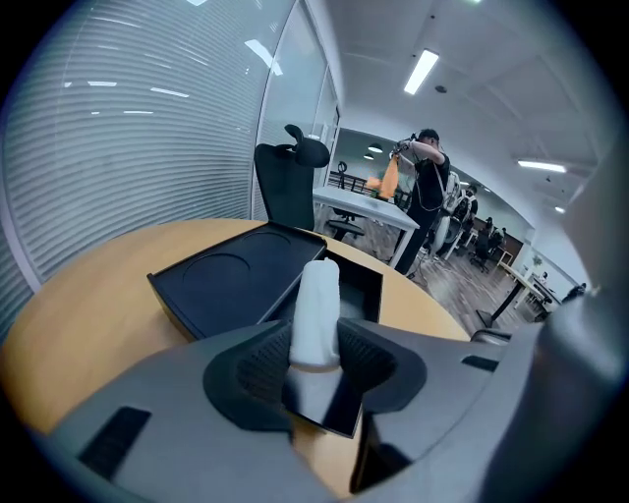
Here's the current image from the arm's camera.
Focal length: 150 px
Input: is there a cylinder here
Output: Yes.
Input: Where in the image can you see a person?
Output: (425, 187)
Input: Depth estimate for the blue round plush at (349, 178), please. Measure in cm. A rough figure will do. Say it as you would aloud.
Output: Can't see any blue round plush.
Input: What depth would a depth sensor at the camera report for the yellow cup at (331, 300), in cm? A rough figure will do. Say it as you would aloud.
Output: Can't see any yellow cup.
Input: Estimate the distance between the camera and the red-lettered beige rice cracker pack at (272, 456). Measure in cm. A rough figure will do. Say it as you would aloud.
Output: Not found.
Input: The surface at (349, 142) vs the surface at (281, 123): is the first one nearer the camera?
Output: No.
